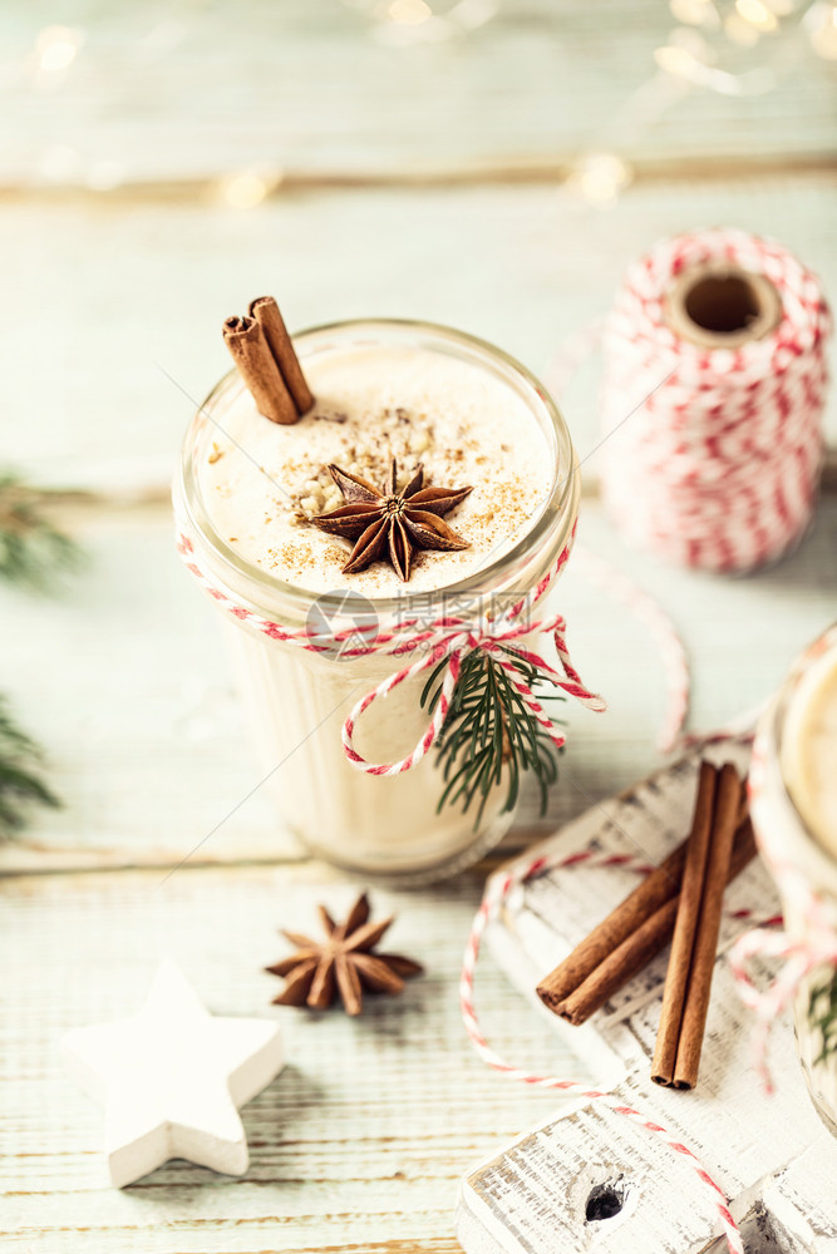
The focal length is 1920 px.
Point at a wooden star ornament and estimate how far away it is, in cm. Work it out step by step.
Location: (173, 1079)
Endpoints: (101, 1104), (279, 1041)
Span in the image = sqrt((279 - 101)**2 + (1104 - 1041)**2) = 189 px
True span ~ 4.1 cm
Depth = focal length * true span / span in the image = 1920 * 4.1 / 189 = 41.7 cm
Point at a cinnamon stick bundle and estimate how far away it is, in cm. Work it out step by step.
Location: (697, 933)
Endpoints: (671, 1086), (727, 763)
Span in the image = sqrt((727 - 671)**2 + (1086 - 763)**2) = 328 px
True span ~ 7.2 cm
Depth = focal length * true span / span in the image = 1920 * 7.2 / 328 = 42.1 cm
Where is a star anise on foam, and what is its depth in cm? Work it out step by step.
Location: (392, 519)
Endpoints: (313, 519), (467, 541)
Span in the image = sqrt((467 - 313)**2 + (541 - 519)**2) = 156 px
True span ~ 3.1 cm
Depth = focal length * true span / span in the image = 1920 * 3.1 / 156 = 38.2 cm
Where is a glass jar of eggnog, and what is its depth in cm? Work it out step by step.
Location: (314, 595)
Endpoints: (340, 865), (397, 324)
Span in the image = sqrt((397 - 340)**2 + (865 - 324)**2) = 544 px
True span ~ 11.4 cm
Depth = focal length * true span / span in the image = 1920 * 11.4 / 544 = 40.2 cm
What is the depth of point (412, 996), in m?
0.443
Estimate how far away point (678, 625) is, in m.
0.498
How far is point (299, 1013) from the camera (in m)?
0.441
